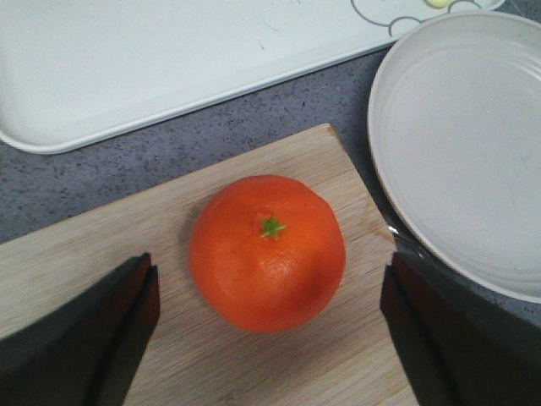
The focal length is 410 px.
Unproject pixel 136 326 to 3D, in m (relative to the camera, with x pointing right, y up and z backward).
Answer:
(-0.032, -0.034, -0.099)

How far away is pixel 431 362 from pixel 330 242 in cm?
9.3

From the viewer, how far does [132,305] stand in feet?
0.327

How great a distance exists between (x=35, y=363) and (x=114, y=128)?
18.7 centimetres

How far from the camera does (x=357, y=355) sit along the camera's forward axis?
212mm

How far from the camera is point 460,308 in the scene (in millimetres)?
80

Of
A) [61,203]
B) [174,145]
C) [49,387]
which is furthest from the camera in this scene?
[174,145]

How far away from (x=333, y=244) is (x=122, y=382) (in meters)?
0.109

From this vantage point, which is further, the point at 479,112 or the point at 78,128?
the point at 479,112

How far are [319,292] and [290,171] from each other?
83 mm

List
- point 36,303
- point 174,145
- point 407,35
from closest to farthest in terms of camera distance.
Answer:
1. point 36,303
2. point 174,145
3. point 407,35

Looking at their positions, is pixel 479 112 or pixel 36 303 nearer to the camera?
pixel 36 303

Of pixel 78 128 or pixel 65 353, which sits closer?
pixel 65 353

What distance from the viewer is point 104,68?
258 millimetres

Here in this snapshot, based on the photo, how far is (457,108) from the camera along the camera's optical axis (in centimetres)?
29.2

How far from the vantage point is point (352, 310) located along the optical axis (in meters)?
0.219

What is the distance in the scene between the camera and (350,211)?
23.7 centimetres

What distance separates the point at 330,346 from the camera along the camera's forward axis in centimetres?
21.1

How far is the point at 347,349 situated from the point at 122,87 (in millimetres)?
198

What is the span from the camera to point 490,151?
28.4 centimetres

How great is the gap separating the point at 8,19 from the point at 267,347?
0.251 m

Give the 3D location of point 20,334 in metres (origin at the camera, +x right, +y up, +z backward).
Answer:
(-0.043, -0.026, -0.072)

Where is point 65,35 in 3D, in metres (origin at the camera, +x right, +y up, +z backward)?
(-0.129, 0.093, -0.262)
